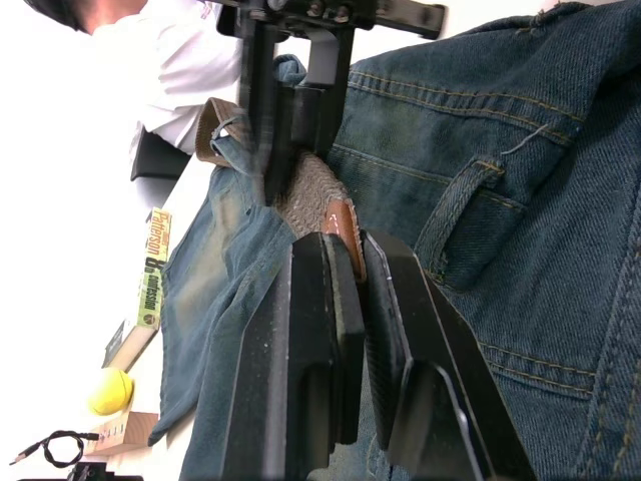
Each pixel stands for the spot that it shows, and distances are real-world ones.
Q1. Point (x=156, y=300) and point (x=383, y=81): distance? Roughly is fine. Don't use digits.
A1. Forty-nine centimetres.

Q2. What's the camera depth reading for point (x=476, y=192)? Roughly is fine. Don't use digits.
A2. Sixteen centimetres.

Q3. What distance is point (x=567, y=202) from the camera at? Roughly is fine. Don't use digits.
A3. Fourteen centimetres.

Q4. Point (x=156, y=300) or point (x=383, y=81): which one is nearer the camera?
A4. Point (x=383, y=81).

